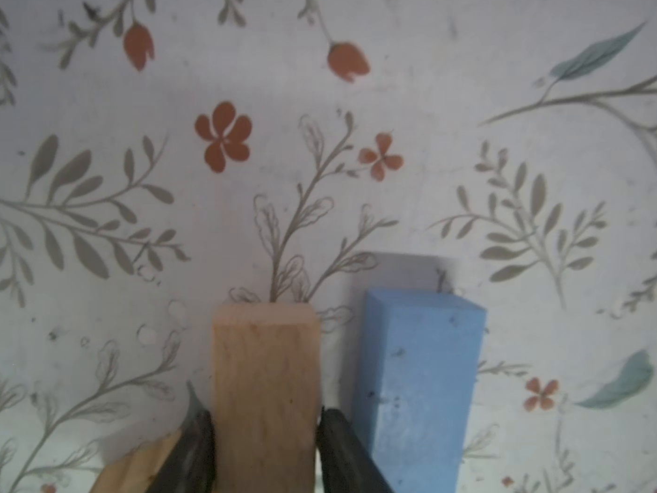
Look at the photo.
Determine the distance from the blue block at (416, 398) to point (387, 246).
4.1 cm
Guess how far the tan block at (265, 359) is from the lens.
7.9 cm
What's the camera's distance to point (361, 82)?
9.2 cm
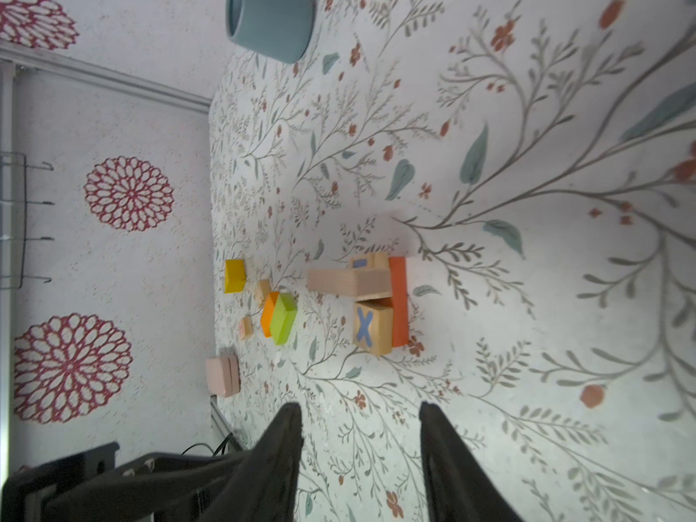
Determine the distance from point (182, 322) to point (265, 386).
42.9 cm
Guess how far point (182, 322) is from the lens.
77.4 cm
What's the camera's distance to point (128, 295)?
71.3 cm
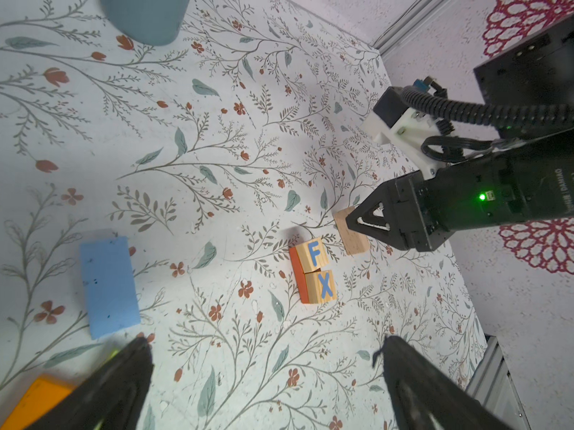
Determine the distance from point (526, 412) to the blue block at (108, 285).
85.6 cm
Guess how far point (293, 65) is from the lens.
39.4 cm
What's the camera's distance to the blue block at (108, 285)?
15.8 cm
